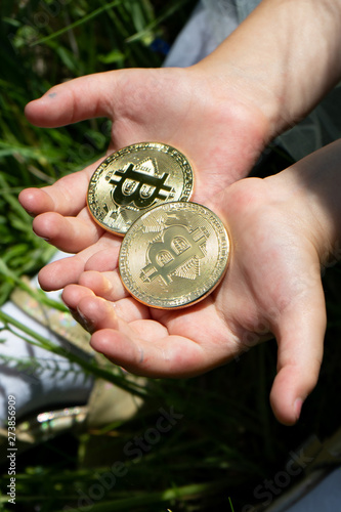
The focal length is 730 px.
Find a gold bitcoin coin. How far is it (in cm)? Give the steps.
Position in the image: (174, 255)
Edges: (128, 290), (220, 220)
Span in the image = √((220 − 128)² + (290 − 220)²) = 116 px
Actual span ≈ 4.0 cm
Distance = focal length × actual span / span in the image = 730 × 4.0 / 116 = 25.2 cm
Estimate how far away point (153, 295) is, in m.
0.246
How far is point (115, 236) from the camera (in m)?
0.268
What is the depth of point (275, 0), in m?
0.297
